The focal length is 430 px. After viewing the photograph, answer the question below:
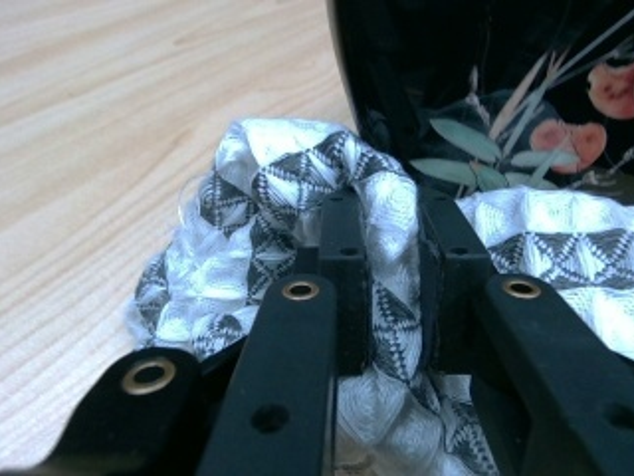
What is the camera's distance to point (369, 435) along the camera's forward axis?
0.276 ft

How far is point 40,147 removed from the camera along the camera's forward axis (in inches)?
7.49

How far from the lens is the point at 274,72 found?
0.230 m

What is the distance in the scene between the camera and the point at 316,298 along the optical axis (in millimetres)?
71

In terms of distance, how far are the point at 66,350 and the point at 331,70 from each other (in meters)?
0.178

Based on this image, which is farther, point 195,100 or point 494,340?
point 195,100

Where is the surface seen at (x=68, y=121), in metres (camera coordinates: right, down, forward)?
(-0.110, -0.052, 0.201)

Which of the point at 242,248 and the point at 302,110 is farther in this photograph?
the point at 302,110

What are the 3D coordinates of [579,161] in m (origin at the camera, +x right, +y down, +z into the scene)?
(0.060, -0.017, 0.093)

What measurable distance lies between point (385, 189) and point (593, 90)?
0.163ft

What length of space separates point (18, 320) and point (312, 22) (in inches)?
8.53

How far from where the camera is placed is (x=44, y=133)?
196 millimetres

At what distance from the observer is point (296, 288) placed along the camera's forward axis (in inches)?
2.97

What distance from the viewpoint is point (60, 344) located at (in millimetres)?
140

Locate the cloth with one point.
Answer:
(262, 199)

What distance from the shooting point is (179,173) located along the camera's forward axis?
18.4 cm

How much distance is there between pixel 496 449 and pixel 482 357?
0.015 meters
